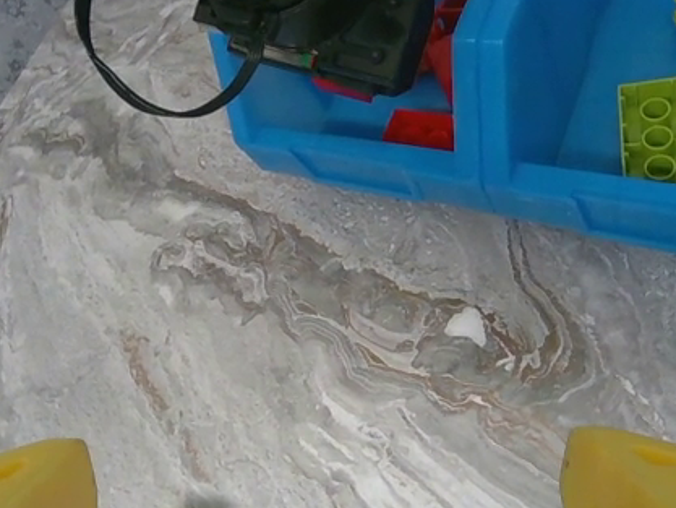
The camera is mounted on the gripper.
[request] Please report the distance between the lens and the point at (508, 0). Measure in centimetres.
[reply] 25.1 cm
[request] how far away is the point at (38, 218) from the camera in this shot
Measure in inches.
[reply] 19.9 in
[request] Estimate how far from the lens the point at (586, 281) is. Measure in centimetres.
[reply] 30.7 cm
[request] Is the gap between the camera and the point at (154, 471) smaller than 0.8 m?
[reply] yes
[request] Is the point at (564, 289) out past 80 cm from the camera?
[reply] no
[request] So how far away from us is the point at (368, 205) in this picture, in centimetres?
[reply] 37.8 cm
